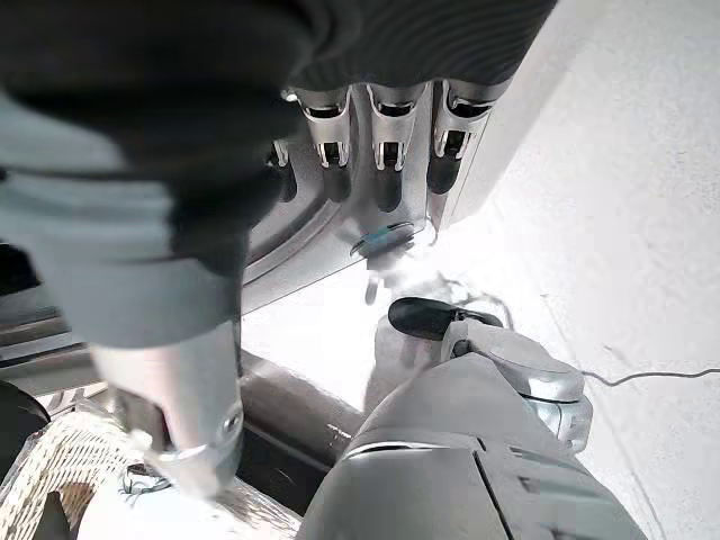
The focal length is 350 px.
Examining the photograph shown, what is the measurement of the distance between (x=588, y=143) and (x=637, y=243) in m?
0.184

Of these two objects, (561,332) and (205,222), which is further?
(561,332)

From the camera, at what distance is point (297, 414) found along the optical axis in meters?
0.642

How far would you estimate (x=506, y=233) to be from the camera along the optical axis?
610mm

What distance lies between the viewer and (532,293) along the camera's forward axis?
598mm

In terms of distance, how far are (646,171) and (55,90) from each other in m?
0.784

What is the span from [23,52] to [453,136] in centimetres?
12.8

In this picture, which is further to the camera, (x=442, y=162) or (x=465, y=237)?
(x=465, y=237)

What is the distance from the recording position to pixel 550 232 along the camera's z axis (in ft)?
1.968

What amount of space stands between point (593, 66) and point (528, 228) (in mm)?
295

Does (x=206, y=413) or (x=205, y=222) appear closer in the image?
(x=205, y=222)

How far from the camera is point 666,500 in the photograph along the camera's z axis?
55.5 cm

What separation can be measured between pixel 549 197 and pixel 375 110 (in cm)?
57.7

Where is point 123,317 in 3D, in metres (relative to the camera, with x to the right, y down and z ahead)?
(-0.041, 0.006, 0.067)

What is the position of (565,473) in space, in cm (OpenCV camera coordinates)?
(8.0, 6.7, 12.8)

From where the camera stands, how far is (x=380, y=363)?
0.631 meters

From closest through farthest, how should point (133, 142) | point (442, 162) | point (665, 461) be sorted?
1. point (133, 142)
2. point (442, 162)
3. point (665, 461)

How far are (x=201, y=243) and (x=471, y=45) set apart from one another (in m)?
0.067

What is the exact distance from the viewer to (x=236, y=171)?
6.0 centimetres

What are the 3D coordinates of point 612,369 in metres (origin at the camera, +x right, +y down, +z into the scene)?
(0.433, 0.132, 0.573)

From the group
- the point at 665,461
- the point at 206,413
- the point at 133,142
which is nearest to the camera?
the point at 133,142

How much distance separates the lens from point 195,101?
0.161 ft

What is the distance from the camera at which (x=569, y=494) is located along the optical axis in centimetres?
11.8
